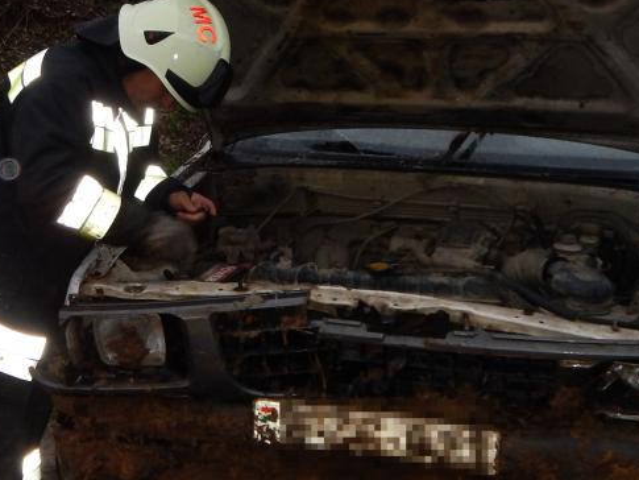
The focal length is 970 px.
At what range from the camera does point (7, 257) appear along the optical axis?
9.00ft

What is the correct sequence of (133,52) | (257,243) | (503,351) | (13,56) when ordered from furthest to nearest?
1. (13,56)
2. (257,243)
3. (133,52)
4. (503,351)

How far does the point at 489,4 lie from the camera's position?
11.4ft

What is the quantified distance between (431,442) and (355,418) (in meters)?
0.20

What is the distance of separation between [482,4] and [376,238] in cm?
92

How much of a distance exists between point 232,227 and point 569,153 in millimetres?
1319

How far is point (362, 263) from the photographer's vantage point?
3458 millimetres

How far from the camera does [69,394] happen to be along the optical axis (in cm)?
271

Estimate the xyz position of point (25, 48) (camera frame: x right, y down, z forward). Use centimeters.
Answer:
(-232, -151, 771)

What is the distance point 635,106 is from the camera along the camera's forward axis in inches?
140

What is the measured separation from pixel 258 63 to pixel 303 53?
0.59 feet

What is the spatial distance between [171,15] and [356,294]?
3.21ft

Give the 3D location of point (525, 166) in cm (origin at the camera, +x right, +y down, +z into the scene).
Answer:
(78, -28, 367)

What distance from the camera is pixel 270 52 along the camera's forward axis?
3.77 m

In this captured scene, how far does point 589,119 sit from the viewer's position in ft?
12.0

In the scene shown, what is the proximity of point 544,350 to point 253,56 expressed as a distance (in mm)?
1936

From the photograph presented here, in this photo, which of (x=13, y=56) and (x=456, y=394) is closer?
(x=456, y=394)

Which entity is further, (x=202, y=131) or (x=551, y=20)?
(x=202, y=131)

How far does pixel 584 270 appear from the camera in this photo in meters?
3.04

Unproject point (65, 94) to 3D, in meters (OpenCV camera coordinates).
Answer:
(-0.71, -0.41, 2.72)

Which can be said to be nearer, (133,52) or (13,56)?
(133,52)

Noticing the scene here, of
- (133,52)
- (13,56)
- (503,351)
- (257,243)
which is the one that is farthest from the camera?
(13,56)

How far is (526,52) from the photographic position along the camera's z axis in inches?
142
